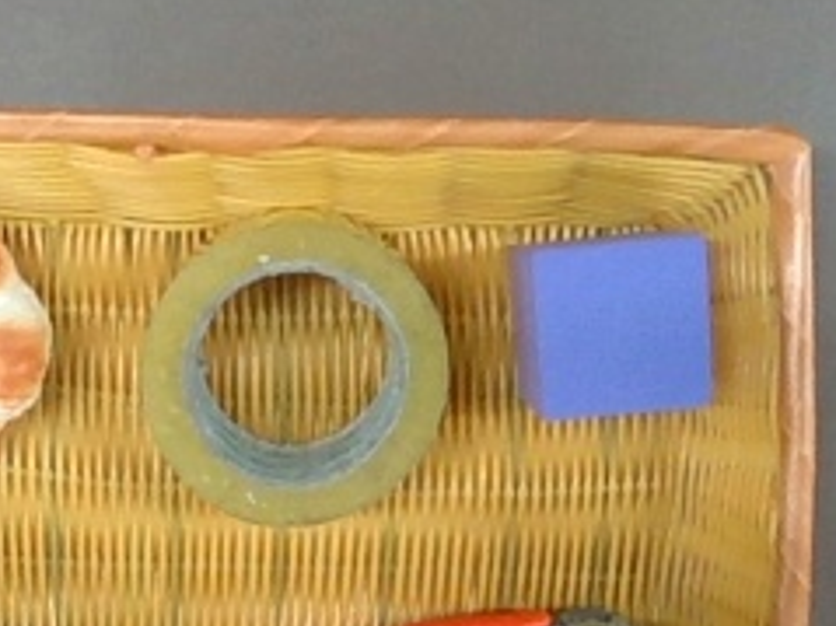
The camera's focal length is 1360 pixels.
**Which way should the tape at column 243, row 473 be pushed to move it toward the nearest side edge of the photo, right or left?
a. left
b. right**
a

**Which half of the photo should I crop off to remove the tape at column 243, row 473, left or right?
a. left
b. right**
a

